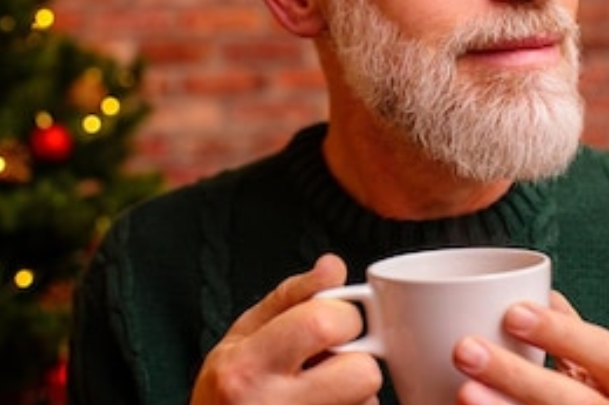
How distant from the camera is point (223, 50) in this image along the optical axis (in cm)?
321

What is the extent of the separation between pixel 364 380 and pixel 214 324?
1.38ft

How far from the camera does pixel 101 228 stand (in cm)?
229

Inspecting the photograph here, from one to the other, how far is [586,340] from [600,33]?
8.29 ft

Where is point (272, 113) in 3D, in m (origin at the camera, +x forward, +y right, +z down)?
(3.23, -0.08, -0.23)

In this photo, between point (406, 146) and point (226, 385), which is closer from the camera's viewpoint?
point (226, 385)

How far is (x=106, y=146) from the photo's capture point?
7.69 feet

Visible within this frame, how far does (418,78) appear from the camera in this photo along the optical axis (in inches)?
42.3

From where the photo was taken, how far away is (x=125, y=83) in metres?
2.38

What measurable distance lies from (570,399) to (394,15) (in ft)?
1.41

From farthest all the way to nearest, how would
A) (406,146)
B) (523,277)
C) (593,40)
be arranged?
1. (593,40)
2. (406,146)
3. (523,277)

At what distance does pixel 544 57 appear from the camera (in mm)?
1079

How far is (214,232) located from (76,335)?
7.1 inches

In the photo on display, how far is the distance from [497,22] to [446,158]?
0.12 m

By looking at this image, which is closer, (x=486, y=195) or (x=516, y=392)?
(x=516, y=392)

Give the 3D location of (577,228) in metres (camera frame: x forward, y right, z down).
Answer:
(1.19, 0.25, 0.02)

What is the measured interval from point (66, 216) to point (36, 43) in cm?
34

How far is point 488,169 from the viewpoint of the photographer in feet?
3.49

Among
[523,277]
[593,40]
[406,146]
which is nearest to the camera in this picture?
[523,277]

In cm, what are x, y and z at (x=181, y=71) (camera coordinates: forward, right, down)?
(321, -31, -33)

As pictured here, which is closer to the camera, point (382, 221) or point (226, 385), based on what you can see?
point (226, 385)

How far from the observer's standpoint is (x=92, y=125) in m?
2.34

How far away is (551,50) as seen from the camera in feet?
3.56
